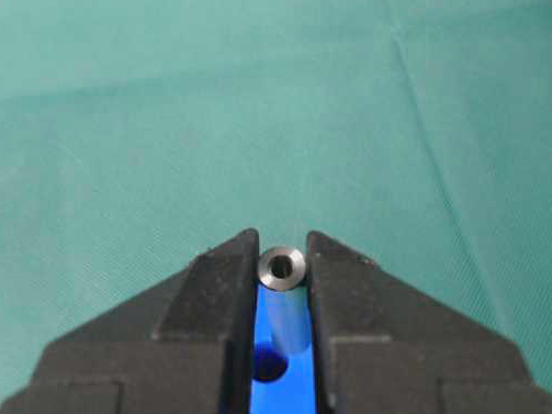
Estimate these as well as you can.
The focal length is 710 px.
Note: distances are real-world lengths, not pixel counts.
Input: Can you estimate how far the spot at column 496, row 30 is from the spot at column 505, row 181? No need to be exact.
Output: 9 cm
Input: Between the spot at column 496, row 30 and the spot at column 204, row 382, which is nearer the lens?
Output: the spot at column 204, row 382
Input: Estimate, in the real 3D scene, the distance from the spot at column 274, row 406 to the spot at column 19, row 212. No need to be exact.
Output: 15 cm
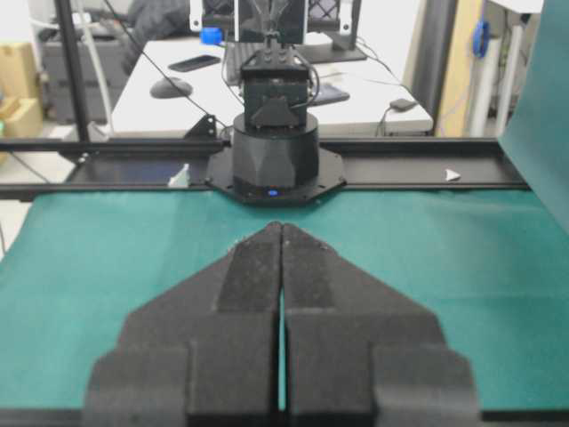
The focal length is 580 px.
Input: Can you estimate how far the spot at column 521, row 362 is from the spot at column 552, row 155? No need to be exact.
Output: 35 cm
Input: Between the spot at column 521, row 362 and the spot at column 552, row 155, which is nearer the lens?
Output: the spot at column 521, row 362
Input: Estimate, in the real 3D scene, the distance from the spot at column 308, row 184 to the spot at column 92, row 350. No need to be exact.
Output: 37 cm
